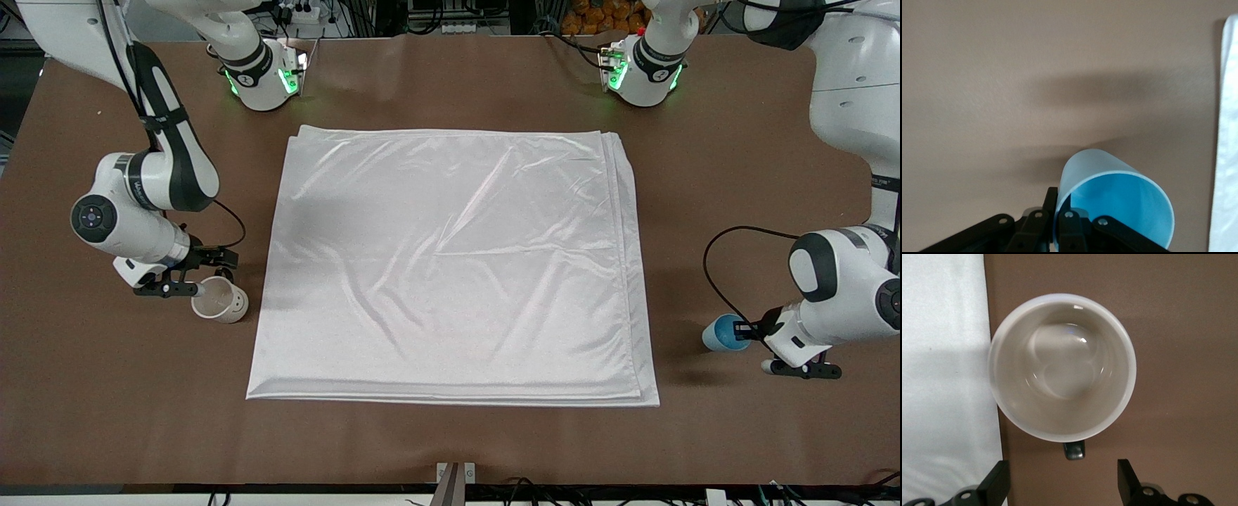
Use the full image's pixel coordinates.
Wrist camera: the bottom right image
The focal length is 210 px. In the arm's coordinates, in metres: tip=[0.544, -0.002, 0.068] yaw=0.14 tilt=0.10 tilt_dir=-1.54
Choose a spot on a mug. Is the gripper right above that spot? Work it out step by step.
Mug: pixel (1062, 368)
Going straight down, the gripper lands at: (1064, 455)
Offset right in the picture ≈ -0.004 m
Offset up in the picture ≈ 0.065 m
Picture right, in the arm's axes = (cos(yaw), sin(yaw)) = (cos(0.14), sin(0.14)) = (0.990, 0.140)
Picture up, in the arm's axes = (-sin(yaw), cos(yaw)) = (-0.140, 0.990)
Move = offset right × picture right + offset up × picture up = -0.004 × (0.990, 0.140) + 0.065 × (-0.140, 0.990) = (-0.013, 0.064) m
Goal = tip + move = (0.544, -0.002) + (-0.013, 0.064) = (0.531, 0.062) m
Distance to move = √((-0.013)² + 0.064²) = 0.065 m
Lined up (within 0.02 m)? 0.065 ≥ 0.02, so no
